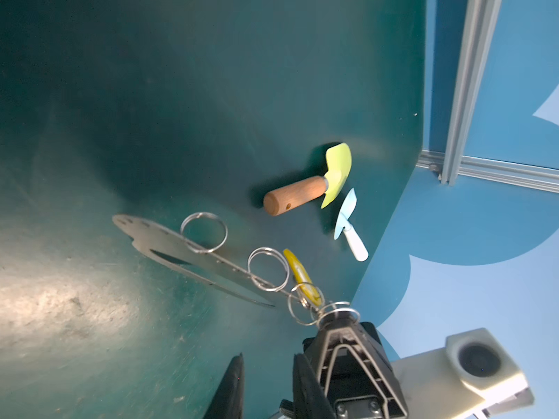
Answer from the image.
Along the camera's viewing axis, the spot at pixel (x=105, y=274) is 13.8 centimetres out.
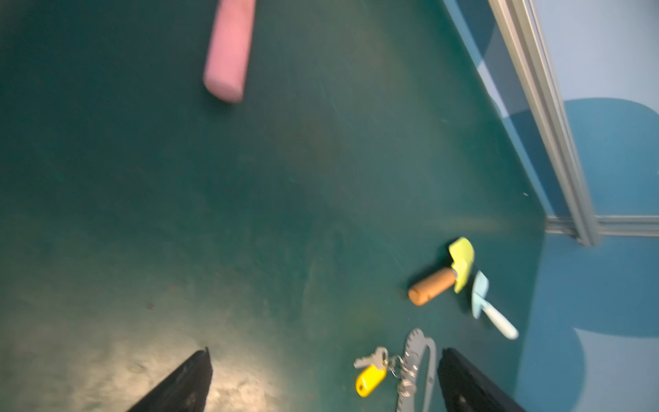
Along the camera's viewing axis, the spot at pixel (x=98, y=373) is 14.4 centimetres out.
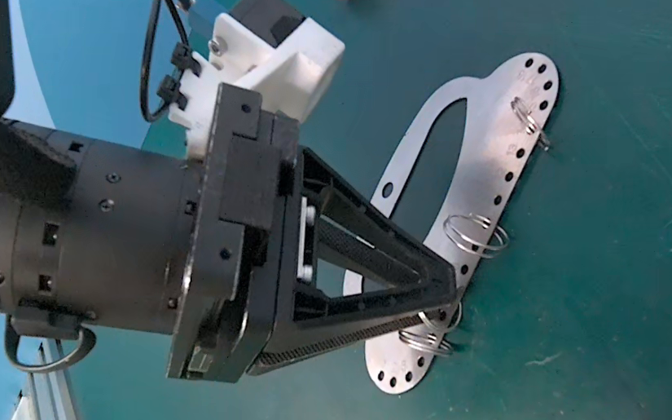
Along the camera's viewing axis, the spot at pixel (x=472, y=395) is 20.2 centimetres out.
